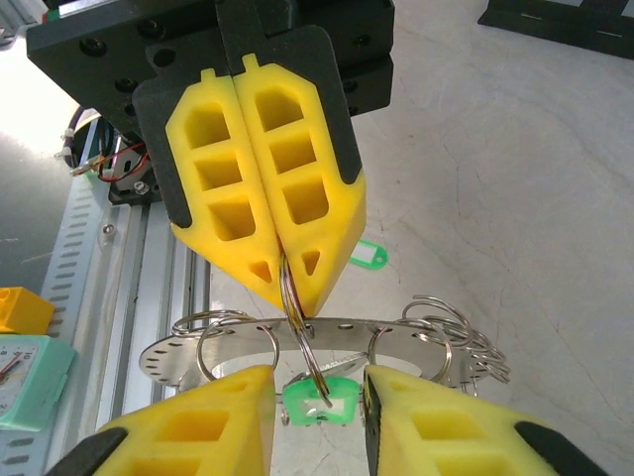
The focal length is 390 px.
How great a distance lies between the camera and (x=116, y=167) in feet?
1.296

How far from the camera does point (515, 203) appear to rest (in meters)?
0.334

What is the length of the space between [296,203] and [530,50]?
47.0 cm

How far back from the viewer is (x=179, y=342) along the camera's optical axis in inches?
4.79

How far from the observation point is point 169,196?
0.097 metres

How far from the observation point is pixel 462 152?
370mm

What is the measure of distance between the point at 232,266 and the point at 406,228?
25.6 centimetres

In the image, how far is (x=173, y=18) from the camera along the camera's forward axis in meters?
0.102

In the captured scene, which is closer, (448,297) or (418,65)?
(448,297)

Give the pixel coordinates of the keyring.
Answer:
[303, 338]

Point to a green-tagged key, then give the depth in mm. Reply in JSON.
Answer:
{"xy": [319, 405], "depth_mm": 106}

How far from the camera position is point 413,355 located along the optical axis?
0.419ft

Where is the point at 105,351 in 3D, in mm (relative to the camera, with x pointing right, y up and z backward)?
(-161, -88, -301)

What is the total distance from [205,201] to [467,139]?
34.5 centimetres

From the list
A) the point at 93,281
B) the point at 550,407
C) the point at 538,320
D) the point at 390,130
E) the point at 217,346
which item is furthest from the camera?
the point at 390,130

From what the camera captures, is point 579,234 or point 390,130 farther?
point 390,130

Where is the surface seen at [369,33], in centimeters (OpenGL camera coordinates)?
(1.9, 6.8, -12.7)

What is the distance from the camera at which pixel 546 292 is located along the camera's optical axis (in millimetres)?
291
